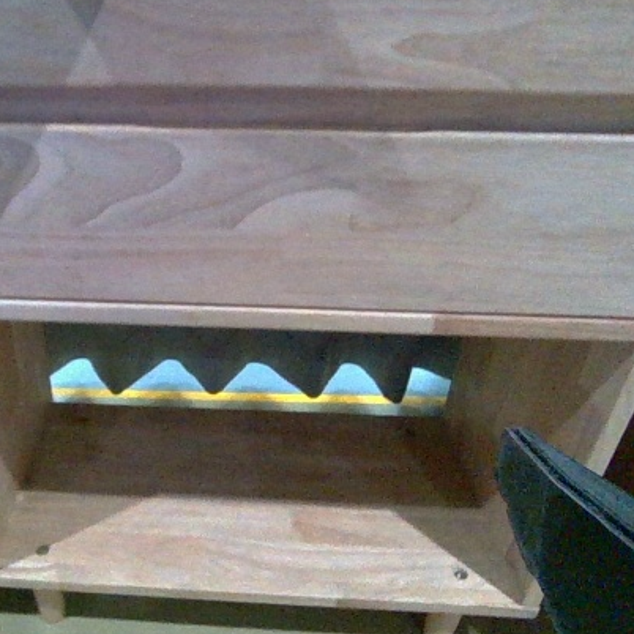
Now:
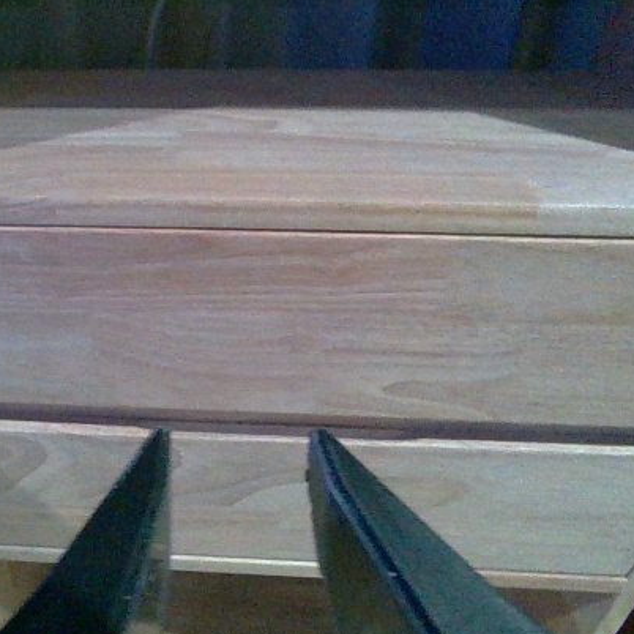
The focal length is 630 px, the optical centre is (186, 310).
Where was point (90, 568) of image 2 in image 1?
on the gripper
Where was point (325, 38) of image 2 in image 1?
out of view
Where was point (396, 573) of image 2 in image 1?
on the gripper
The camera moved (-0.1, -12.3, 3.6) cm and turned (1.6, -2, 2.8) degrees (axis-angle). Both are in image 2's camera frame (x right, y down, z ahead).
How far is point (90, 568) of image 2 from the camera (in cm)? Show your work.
Match in image 1: it moves with the camera, so can't triangulate
Depth by eye ≈ 6.8 cm
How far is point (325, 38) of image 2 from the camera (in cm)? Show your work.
Match in image 1: out of view, so can't triangulate
Depth by eye ≈ 64.5 cm
